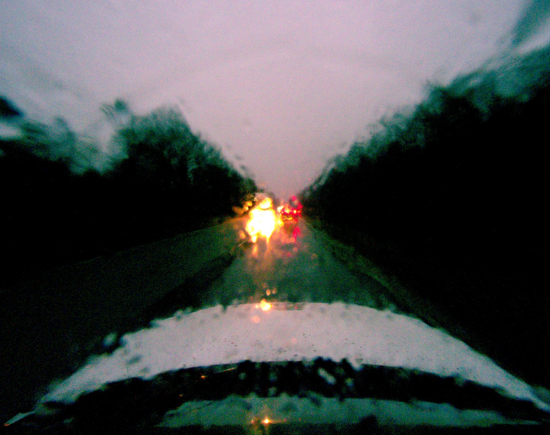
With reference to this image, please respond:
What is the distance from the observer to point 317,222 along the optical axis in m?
22.8

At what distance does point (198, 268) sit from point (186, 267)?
412 mm

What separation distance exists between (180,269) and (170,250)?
3059mm

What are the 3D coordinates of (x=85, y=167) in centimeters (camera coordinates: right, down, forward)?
(-971, -255, 1334)

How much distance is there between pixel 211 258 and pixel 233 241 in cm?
350

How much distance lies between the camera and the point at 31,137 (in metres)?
11.3

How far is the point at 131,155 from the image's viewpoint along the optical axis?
719 inches

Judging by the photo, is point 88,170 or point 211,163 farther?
point 211,163

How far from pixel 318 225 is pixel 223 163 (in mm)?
21641

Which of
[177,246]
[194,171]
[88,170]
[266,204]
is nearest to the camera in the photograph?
[177,246]

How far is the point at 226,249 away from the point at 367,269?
5.25m

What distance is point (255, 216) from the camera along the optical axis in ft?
135

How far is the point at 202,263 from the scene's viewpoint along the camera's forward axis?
23.9 feet

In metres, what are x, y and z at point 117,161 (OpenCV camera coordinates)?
(-12.24, -4.34, 20.16)

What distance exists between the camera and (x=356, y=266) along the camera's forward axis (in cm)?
686

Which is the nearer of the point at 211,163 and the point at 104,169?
the point at 104,169

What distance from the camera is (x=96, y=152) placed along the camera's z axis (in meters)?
13.9

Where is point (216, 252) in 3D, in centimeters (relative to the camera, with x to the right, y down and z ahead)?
(-197, 117, 883)

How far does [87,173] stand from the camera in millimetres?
13367

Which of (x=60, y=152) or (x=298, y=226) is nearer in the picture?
(x=60, y=152)

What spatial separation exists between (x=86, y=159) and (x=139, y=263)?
10049 mm

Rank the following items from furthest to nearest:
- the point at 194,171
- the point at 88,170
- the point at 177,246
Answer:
the point at 194,171, the point at 88,170, the point at 177,246

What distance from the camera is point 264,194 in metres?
42.5
